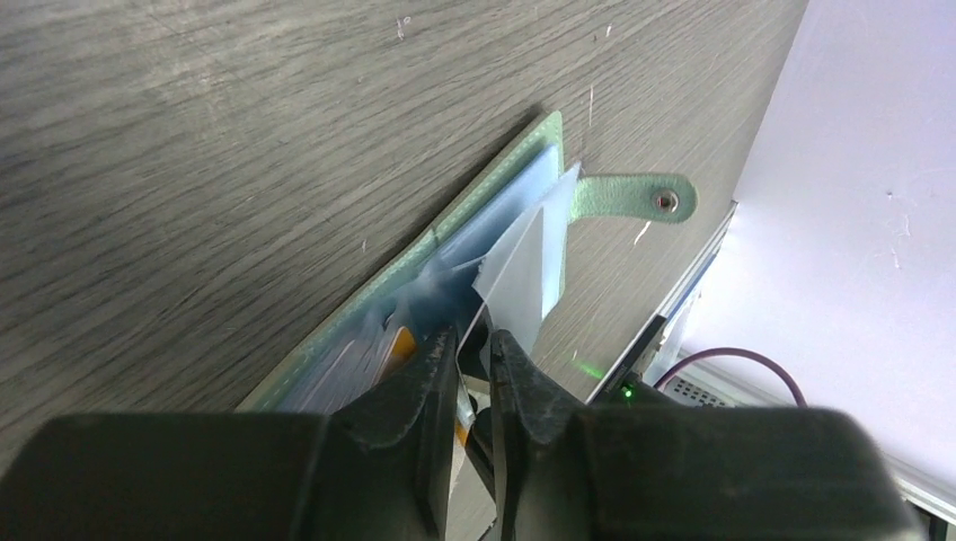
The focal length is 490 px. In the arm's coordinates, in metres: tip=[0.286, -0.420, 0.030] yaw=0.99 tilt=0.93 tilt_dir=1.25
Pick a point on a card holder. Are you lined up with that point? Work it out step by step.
Card holder: at (474, 220)
Spot straight below the gripper: (469, 331)
Offset right in the picture ≈ 0.012 m
Offset up in the picture ≈ 0.032 m
Picture right, in the arm's axes = (cos(yaw), sin(yaw)) = (cos(0.99), sin(0.99)) = (0.549, 0.836)
Picture up, in the arm's axes = (-sin(yaw), cos(yaw)) = (-0.836, 0.549)
Move = offset right * picture right + offset up * picture up = 0.012 * (0.549, 0.836) + 0.032 * (-0.836, 0.549) = (-0.020, 0.028) m
New position = tip + move = (0.286, -0.420) + (-0.020, 0.028) = (0.266, -0.392) m
Distance to move = sqrt((-0.020)^2 + 0.028^2) = 0.034 m
Lined up (within 0.02 m)? 0.034 >= 0.02, so no
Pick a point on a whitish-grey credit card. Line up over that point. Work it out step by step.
Whitish-grey credit card: at (521, 271)
Spot straight below the gripper: (469, 331)
Offset right in the picture ≈ 0.021 m
Offset up in the picture ≈ 0.012 m
Picture right, in the arm's axes = (cos(yaw), sin(yaw)) = (cos(0.99), sin(0.99)) = (0.549, 0.836)
Picture up, in the arm's axes = (-sin(yaw), cos(yaw)) = (-0.836, 0.549)
Move = offset right * picture right + offset up * picture up = 0.021 * (0.549, 0.836) + 0.012 * (-0.836, 0.549) = (0.001, 0.024) m
New position = tip + move = (0.286, -0.420) + (0.001, 0.024) = (0.287, -0.396) m
Distance to move = sqrt(0.001^2 + 0.024^2) = 0.024 m
Already lined up (within 0.02 m)? 0.024 >= 0.02, so no
